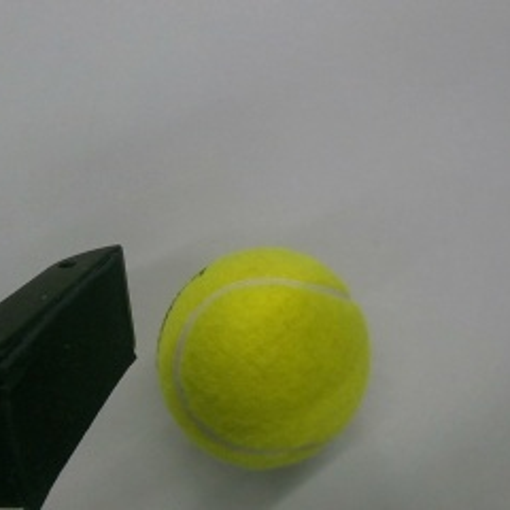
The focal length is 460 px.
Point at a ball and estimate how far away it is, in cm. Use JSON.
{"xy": [266, 355], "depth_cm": 11.8}
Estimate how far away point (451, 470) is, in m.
0.177
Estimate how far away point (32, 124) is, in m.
0.209
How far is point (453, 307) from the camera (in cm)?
21.0
